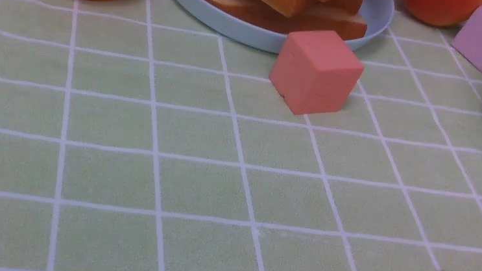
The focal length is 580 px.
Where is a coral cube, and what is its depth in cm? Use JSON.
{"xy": [317, 69], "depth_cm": 32.6}
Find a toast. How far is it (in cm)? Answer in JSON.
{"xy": [323, 17], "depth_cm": 40.1}
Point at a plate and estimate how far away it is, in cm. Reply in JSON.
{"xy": [256, 37], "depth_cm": 37.8}
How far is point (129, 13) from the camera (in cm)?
37.7
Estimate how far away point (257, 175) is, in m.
0.305
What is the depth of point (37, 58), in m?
0.325
